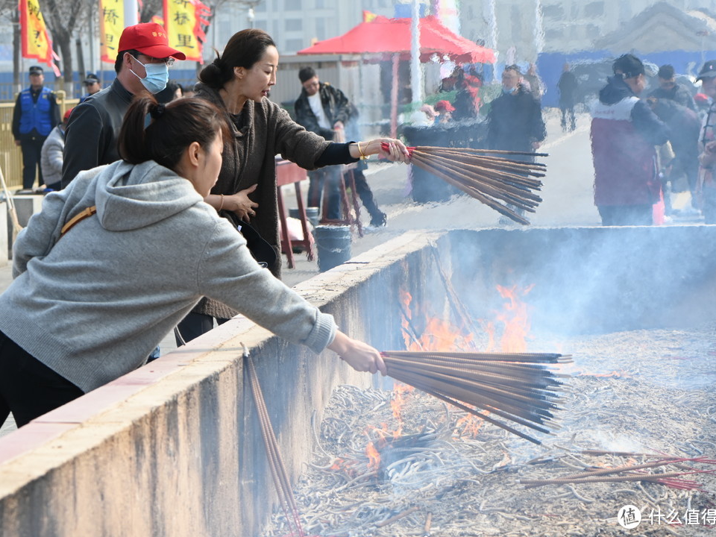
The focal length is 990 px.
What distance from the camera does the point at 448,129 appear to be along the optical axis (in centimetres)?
1116

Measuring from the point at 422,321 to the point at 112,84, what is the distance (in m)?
2.80

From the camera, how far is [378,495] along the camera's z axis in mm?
3699

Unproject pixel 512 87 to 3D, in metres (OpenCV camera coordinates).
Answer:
(1.58, -1.85, 10.18)

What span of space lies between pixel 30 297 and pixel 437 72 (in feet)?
32.2

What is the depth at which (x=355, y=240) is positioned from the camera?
11.2 meters

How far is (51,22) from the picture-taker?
31141 mm

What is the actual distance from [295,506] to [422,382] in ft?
2.19

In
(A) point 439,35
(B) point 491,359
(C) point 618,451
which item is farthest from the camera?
(A) point 439,35

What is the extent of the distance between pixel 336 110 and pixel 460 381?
939 centimetres

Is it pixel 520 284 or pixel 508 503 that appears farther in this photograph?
pixel 520 284

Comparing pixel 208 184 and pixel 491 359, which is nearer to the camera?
pixel 208 184

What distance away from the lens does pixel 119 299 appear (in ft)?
8.65

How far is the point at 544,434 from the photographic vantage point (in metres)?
4.24

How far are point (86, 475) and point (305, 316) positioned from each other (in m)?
0.80

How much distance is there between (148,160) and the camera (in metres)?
2.72

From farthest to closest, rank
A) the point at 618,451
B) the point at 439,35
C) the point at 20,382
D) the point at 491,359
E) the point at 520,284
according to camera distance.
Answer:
the point at 439,35 → the point at 520,284 → the point at 618,451 → the point at 491,359 → the point at 20,382

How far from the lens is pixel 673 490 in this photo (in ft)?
11.9

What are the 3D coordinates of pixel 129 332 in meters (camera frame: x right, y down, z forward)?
(-0.62, 0.17, 2.68)

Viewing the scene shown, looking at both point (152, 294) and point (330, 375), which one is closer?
point (152, 294)

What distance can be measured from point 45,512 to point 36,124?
13.2 meters

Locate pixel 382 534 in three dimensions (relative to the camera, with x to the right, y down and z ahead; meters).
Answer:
(0.08, 0.90, 3.36)

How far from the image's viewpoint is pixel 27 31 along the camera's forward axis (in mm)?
15564
